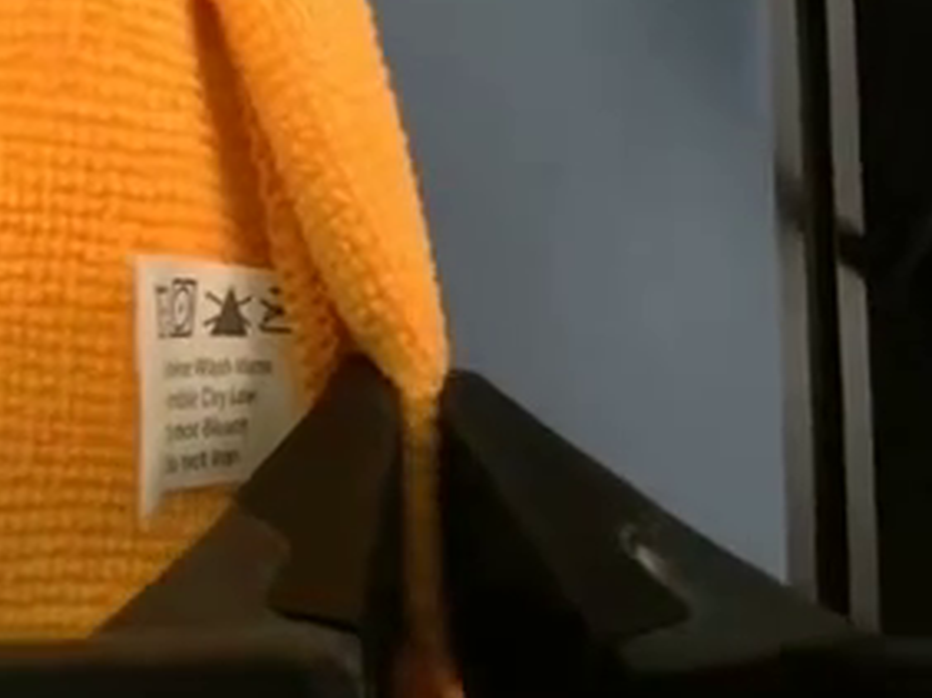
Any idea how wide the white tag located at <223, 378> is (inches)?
0.6in.
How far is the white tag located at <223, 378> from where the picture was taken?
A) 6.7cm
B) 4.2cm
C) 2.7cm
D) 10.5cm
D) 10.5cm
